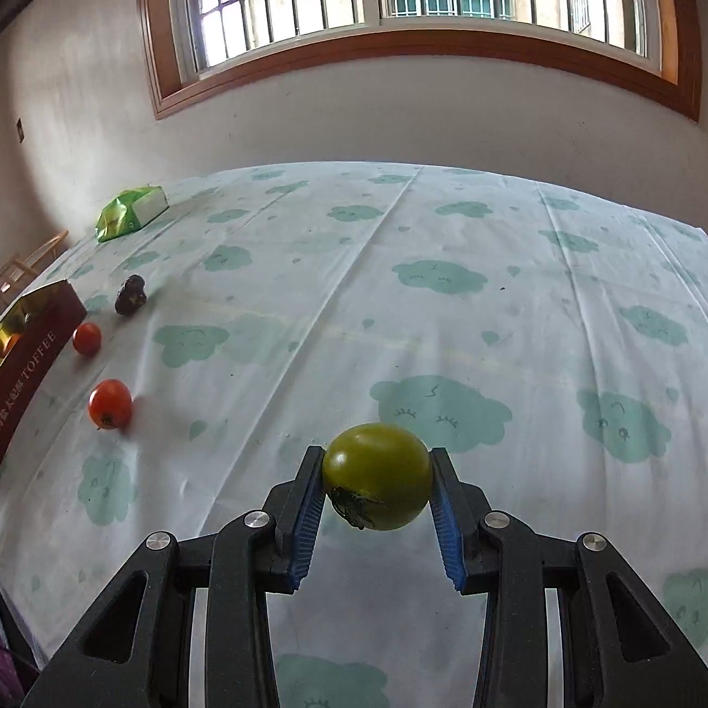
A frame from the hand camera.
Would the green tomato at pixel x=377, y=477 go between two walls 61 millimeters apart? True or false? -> true
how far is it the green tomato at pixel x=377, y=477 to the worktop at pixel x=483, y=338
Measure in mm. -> 133 millimeters
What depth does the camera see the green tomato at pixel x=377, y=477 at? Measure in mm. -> 97 millimeters
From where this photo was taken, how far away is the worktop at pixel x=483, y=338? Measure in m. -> 0.201 meters
